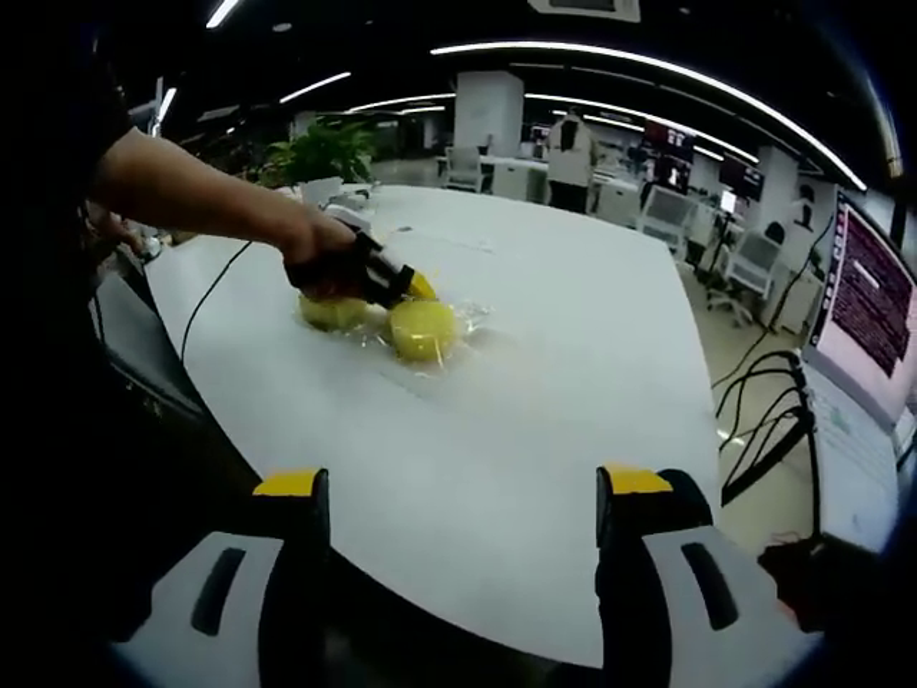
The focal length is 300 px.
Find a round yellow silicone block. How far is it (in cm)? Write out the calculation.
Position in the image: (421, 326)
Edge pixels: (391, 331), (454, 331)
Apparent size = 454 - 391 = 63 px
True size ≈ 7.2 cm
Depth = focal length × true size / apparent size = 300 × 7.2 / 63 = 34.3 cm
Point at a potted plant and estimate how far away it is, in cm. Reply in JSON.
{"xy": [325, 158], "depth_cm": 78.9}
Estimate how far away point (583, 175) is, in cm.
223.1
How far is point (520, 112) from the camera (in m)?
4.485
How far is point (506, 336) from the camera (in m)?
0.395
